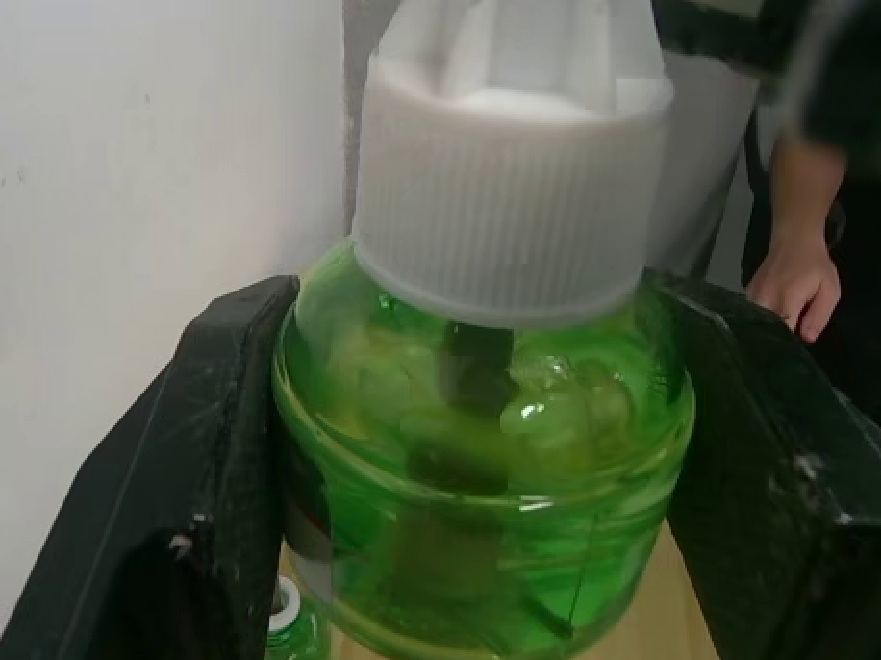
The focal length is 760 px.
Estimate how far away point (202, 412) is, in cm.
6.5
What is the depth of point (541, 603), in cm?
7.1
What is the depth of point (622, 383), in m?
0.07
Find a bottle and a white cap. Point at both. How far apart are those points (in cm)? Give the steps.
Bottle: at (539, 510), depth ≈ 6.5 cm
White cap: at (522, 93), depth ≈ 5.7 cm
Offset in the image plane ≈ 3.5 cm
Depth offset = 6.5 − 5.7 = 0.8 cm
Distance = √(offset in the image plane² + depth offset²) = √(3.5² + 0.8²) = 3.6 cm
